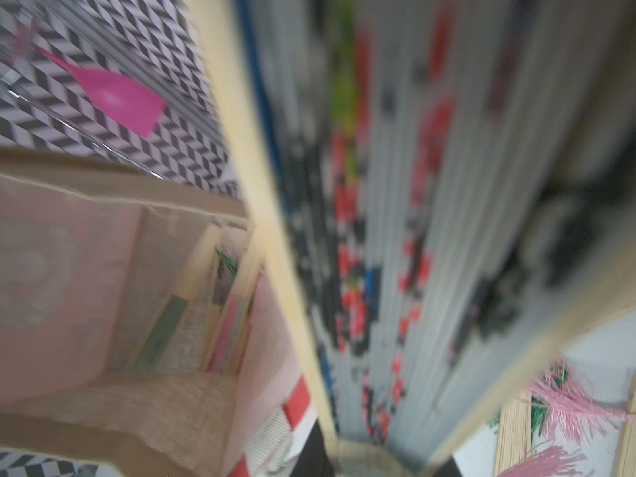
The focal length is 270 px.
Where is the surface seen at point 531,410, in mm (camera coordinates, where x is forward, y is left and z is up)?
(216, -191, -143)

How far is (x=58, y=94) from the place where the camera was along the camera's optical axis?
56.5cm

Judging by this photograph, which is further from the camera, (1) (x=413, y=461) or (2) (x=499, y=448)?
(2) (x=499, y=448)

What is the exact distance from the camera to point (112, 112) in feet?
1.885

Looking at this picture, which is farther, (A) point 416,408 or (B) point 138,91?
(B) point 138,91

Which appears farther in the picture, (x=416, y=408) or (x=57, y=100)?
(x=57, y=100)

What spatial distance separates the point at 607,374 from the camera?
197mm

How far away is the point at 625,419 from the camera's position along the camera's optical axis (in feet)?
0.598

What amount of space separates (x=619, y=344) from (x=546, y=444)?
0.101m

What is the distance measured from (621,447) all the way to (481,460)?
4.15 inches

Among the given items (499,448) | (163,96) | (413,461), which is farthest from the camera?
(163,96)

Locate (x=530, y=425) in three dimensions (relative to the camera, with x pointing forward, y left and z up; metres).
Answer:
(0.212, -0.187, -0.154)

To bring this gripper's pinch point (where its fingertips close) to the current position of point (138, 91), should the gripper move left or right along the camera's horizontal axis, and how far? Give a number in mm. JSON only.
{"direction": "left", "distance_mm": 370}

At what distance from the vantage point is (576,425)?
0.647 feet

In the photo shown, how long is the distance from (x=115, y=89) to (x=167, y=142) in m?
0.172

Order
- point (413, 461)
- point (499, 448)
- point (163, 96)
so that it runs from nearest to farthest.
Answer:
point (413, 461) → point (499, 448) → point (163, 96)

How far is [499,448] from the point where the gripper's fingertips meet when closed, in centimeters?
23.2

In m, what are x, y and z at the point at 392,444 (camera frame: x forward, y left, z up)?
(0.059, -0.017, -0.044)

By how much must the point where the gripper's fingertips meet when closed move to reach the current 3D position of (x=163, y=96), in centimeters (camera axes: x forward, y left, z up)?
(57.3, 36.3, 35.7)

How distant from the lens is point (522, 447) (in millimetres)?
210

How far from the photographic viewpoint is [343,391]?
6.0 cm

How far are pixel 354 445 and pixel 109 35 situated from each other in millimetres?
738

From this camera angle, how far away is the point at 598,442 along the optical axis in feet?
0.613

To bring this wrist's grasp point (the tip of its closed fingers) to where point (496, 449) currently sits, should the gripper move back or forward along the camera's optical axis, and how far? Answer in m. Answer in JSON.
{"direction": "forward", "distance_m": 0.127}

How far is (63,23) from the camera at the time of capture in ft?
1.799

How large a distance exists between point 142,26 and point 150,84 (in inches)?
5.72

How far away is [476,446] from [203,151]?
2.705 feet
